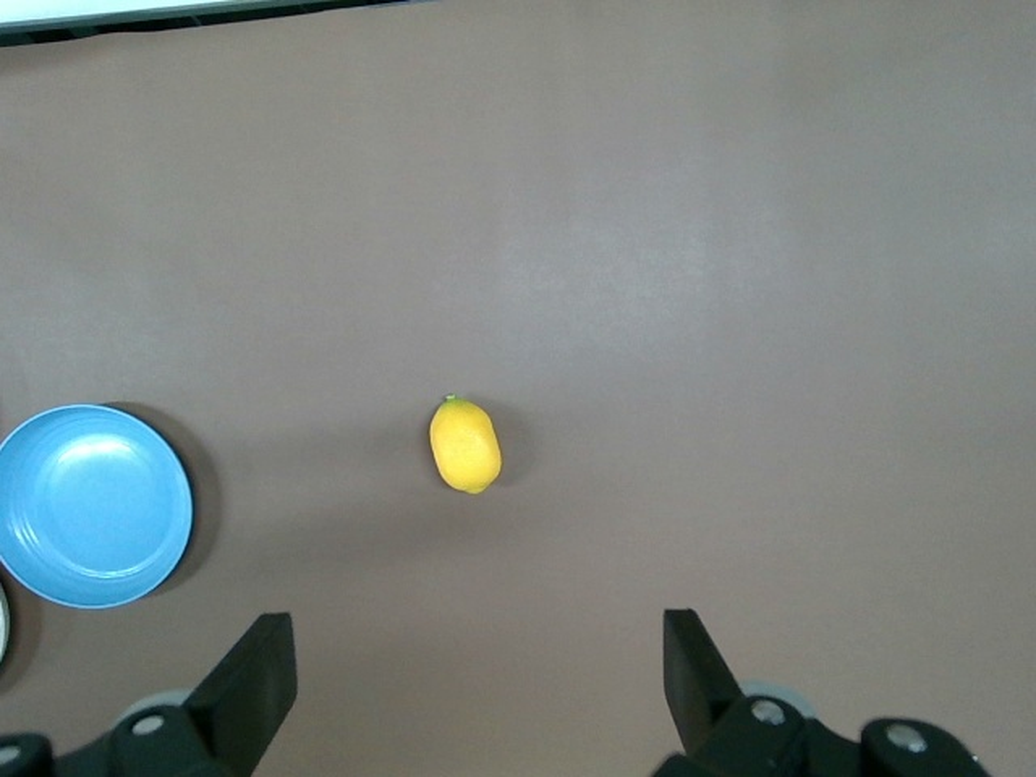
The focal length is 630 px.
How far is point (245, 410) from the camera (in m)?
0.61
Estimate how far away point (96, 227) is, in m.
0.60
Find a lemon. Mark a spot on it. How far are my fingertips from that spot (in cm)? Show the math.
Where the fingertips would meet: at (480, 619), depth ≈ 16.4 cm
Lemon: at (465, 447), depth ≈ 55.4 cm
Forward = object depth - fingertip depth = 55.4 - 16.4 = 39.0 cm
Right of the fingertips ≈ -3.9 cm
Down from the fingertips ≈ -1.0 cm
Straight-line distance = √(forward² + right² + down²) = √(39.0² + (-3.9)² + (-1.0)²) = 39.2 cm
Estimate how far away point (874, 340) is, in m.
0.60
